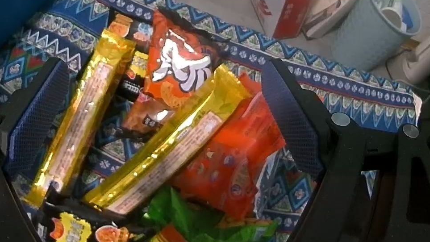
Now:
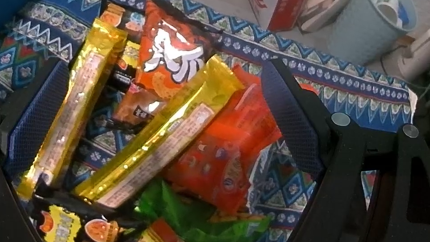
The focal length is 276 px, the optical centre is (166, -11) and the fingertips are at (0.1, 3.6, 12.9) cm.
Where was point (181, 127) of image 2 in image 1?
[189, 135]
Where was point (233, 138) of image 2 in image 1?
[240, 145]
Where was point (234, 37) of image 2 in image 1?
[240, 45]
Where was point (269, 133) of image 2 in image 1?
[275, 140]
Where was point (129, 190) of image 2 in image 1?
[138, 197]
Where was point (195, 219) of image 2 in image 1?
[203, 225]
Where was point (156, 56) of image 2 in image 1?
[164, 66]
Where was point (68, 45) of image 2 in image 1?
[76, 55]
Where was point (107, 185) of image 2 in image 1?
[117, 192]
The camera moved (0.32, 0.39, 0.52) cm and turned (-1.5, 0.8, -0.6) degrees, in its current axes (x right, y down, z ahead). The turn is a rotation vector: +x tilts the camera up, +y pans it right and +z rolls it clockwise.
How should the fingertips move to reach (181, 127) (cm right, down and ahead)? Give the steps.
In image 1: (189, 135)
Lens distortion: too large to triangulate
Depth by eye ≈ 22.1 cm
Right of the camera ≈ 1.3 cm
Down from the camera ≈ 12.1 cm
Offset = (right, down, depth) − fingertips = (1.3, 12.1, 22.1) − (0.1, 3.6, 12.9) = (1.2, 8.5, 9.2) cm
Between the fingers? no
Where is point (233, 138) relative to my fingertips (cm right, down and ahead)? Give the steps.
In image 1: (240, 145)
Lens distortion: too large to triangulate
Depth by eye ≈ 21.1 cm
Right of the camera ≈ 5.8 cm
Down from the camera ≈ 13.0 cm
Offset = (right, down, depth) − fingertips = (5.8, 13.0, 21.1) − (0.1, 3.6, 12.9) = (5.7, 9.4, 8.2) cm
Between the fingers? no
